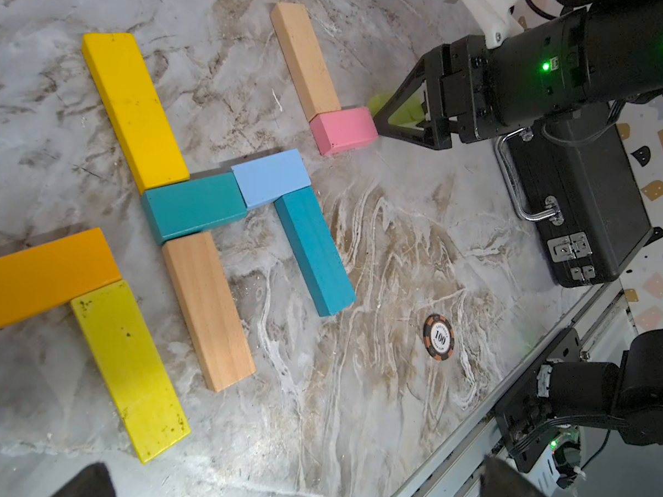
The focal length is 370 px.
- Still short of the yellow bar located at <120, 340> after the jaws advance 20 centimeters straight ahead? True or false?
- false
- To center the gripper on the yellow bar located at <120, 340>, go left or right?
- left
